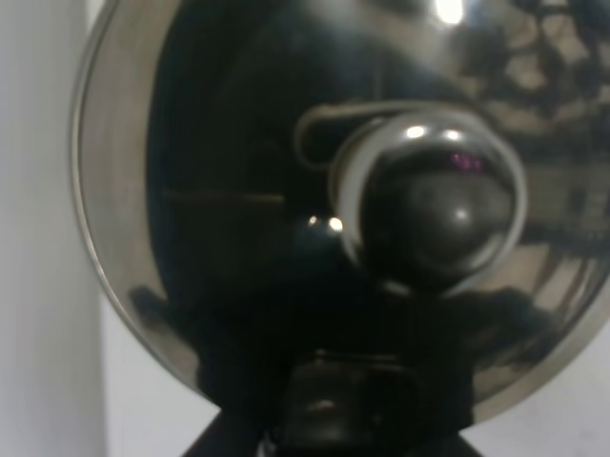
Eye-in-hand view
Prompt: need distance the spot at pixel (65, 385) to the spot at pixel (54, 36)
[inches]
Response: 8.0 inches

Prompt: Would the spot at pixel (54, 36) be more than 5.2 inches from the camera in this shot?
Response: yes

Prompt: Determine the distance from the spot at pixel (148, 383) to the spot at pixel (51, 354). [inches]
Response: 2.9 inches

